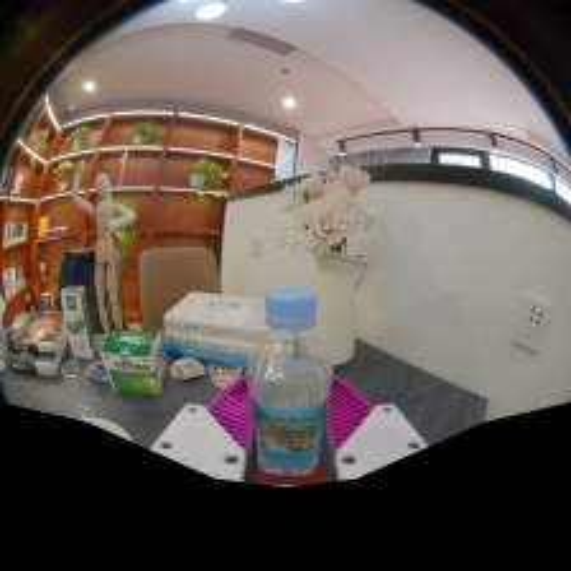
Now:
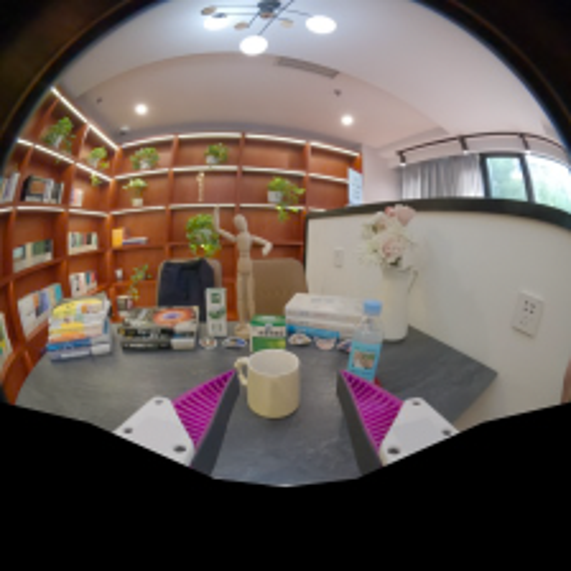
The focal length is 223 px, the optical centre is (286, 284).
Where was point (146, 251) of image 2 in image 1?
[65, 241]
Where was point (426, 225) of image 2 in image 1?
[382, 200]
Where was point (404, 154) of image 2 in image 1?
[345, 143]
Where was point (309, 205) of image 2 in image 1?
[234, 190]
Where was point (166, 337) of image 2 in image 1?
[32, 357]
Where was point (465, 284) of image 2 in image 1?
[442, 282]
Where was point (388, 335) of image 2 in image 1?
[327, 357]
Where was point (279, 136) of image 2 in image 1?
[212, 116]
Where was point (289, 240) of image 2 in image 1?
[208, 229]
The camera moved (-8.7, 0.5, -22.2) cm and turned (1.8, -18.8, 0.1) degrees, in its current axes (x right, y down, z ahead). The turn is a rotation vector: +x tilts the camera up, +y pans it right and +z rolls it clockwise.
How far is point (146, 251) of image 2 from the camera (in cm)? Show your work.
Same point in image 1: (65, 241)
Lens distortion: too large to triangulate
Estimated depth ≈ 224.1 cm
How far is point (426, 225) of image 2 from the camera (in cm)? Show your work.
Same point in image 1: (382, 200)
Lens distortion: too large to triangulate
Estimated depth ≈ 58.6 cm
